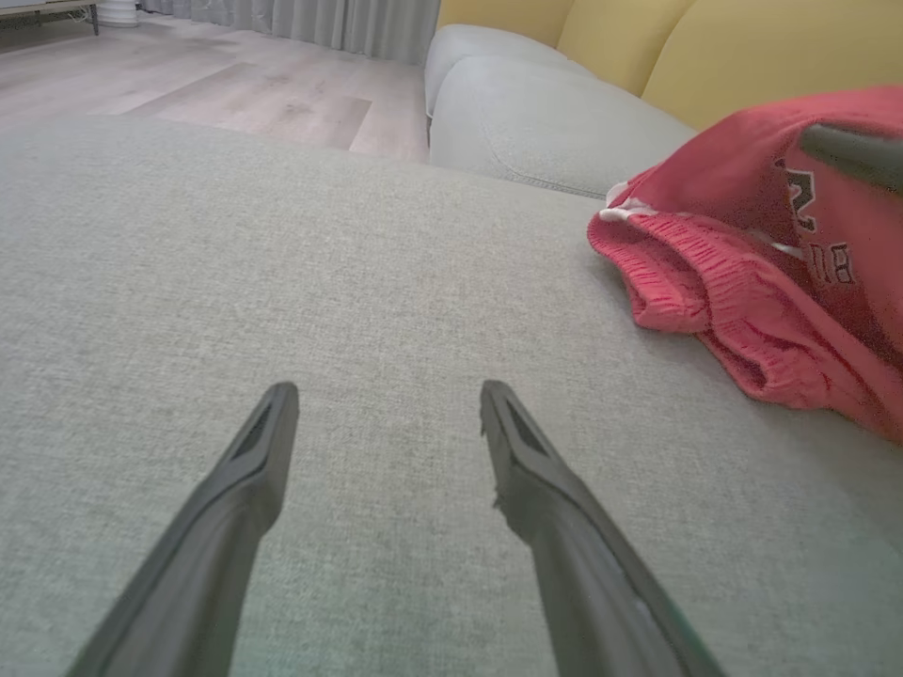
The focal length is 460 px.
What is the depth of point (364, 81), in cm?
247.1
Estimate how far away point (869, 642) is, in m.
0.140
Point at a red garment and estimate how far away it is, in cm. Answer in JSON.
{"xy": [771, 283], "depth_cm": 19.4}
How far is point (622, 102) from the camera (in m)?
0.987
